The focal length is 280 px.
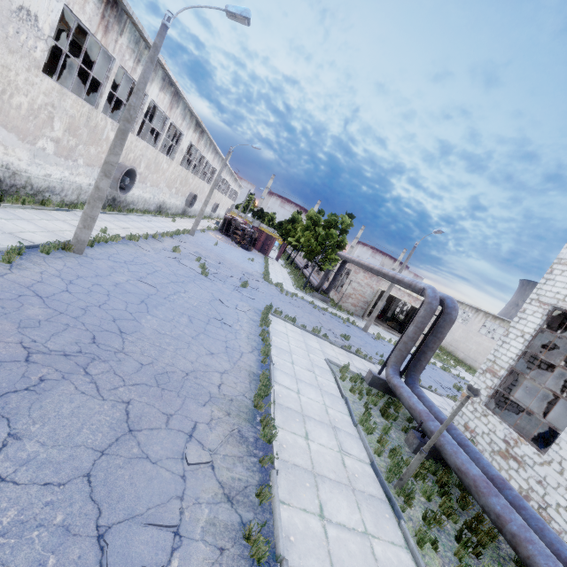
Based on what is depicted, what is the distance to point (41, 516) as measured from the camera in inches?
135

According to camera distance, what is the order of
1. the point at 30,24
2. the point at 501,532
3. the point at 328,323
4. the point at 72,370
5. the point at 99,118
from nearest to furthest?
the point at 72,370 → the point at 501,532 → the point at 30,24 → the point at 99,118 → the point at 328,323

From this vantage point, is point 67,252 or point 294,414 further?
point 67,252

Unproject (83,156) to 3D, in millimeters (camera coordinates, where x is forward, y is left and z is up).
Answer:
(15289, 10774, 6856)

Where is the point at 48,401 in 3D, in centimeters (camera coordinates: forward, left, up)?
(481, 399, -201)

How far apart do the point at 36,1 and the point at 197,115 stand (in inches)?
666

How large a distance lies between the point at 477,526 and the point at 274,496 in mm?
5724

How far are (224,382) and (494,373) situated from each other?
12179mm

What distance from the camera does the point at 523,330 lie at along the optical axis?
1241cm

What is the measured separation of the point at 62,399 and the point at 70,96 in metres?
14.2

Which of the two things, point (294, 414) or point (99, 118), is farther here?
point (99, 118)

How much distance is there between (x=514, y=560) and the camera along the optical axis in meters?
6.86

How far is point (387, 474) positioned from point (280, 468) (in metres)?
3.52

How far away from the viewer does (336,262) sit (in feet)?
92.4

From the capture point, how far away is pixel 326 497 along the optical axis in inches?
231

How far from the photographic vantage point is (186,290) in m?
13.0

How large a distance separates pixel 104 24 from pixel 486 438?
24.3 meters

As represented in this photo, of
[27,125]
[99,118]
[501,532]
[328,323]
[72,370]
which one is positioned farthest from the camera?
[328,323]

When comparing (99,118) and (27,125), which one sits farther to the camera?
(99,118)

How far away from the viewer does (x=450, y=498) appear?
730cm

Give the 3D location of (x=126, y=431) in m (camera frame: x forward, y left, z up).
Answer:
(5.00, 2.78, -2.62)

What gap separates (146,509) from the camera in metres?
4.04

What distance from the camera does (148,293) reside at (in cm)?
1065
